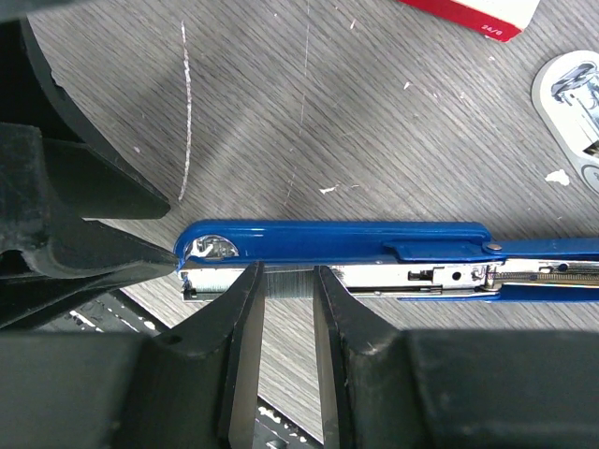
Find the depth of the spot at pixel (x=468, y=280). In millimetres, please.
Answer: 157 mm
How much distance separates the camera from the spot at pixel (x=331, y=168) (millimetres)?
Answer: 173 mm
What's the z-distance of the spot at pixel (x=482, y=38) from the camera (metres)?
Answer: 0.154 m
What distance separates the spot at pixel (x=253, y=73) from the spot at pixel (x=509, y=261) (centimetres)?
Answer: 13.8 cm
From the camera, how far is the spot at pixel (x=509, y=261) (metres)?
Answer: 0.155 m
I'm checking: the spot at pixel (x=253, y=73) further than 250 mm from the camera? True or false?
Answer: False
